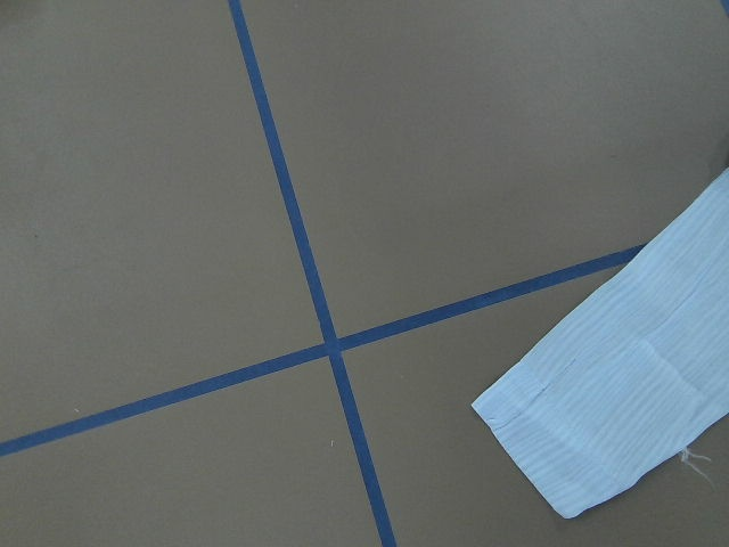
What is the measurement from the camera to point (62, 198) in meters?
0.444

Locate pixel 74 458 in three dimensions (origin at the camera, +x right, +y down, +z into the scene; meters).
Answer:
(-0.221, 0.138, 0.402)

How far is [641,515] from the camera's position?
0.372 metres

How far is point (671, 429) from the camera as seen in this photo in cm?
38.0

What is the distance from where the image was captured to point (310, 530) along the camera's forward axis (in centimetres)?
38.2

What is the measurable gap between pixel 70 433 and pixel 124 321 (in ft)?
0.305

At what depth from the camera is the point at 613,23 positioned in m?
0.448

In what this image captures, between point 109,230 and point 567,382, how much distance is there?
381mm

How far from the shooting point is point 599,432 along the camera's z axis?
1.253 feet

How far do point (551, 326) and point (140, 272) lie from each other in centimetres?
32.6

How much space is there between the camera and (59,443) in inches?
15.92

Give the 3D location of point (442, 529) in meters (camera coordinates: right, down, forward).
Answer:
(0.055, 0.180, 0.377)

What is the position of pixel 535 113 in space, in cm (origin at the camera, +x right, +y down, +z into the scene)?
(14.0, -13.4, 43.6)

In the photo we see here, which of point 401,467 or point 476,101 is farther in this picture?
point 476,101

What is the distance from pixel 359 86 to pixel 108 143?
0.219 meters

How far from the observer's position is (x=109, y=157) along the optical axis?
0.450m

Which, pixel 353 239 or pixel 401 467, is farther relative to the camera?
pixel 353 239

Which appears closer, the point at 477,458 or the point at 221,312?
the point at 477,458

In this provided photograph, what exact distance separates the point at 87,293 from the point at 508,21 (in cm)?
41.9

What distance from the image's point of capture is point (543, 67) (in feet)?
1.454

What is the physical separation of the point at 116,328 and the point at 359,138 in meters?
0.248
